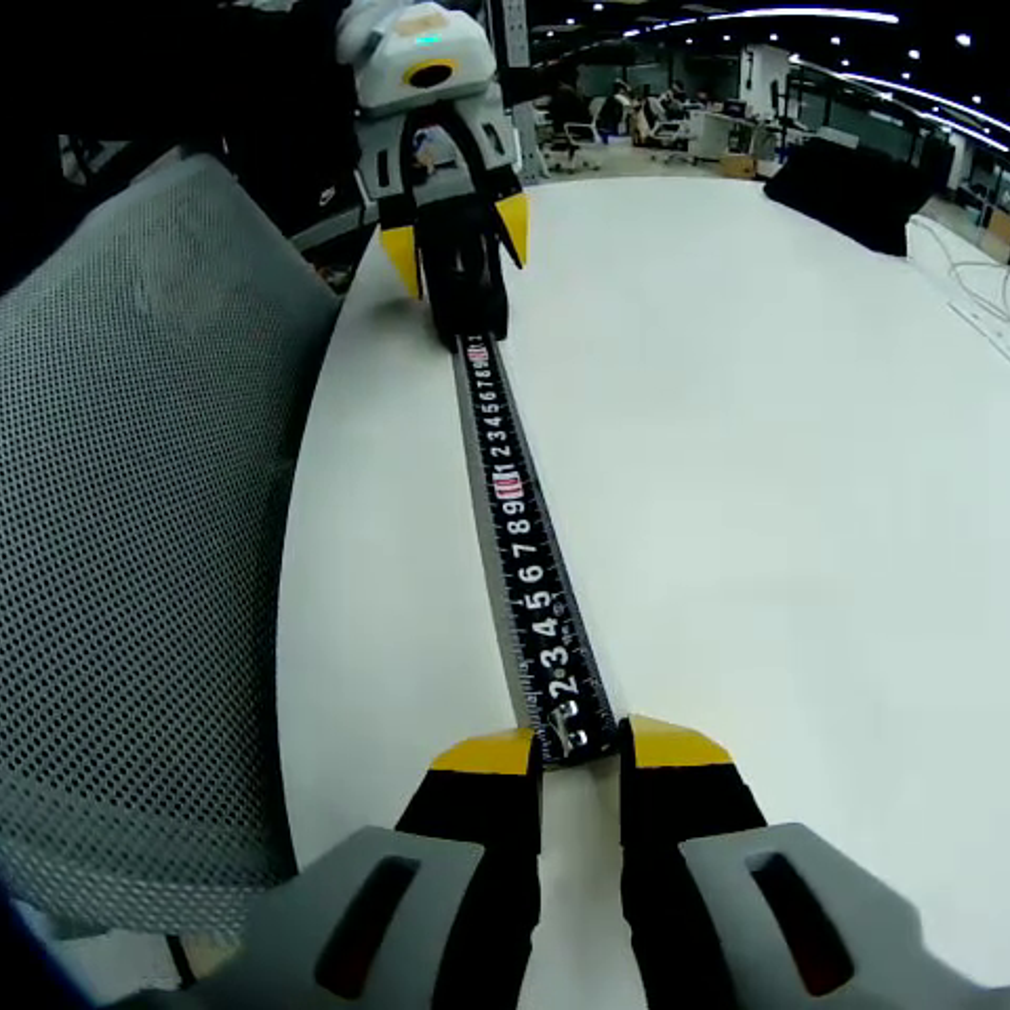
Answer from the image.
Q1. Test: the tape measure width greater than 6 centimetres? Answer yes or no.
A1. no

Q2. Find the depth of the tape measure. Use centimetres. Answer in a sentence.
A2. It's roughly 13.8 centimetres from the lens.

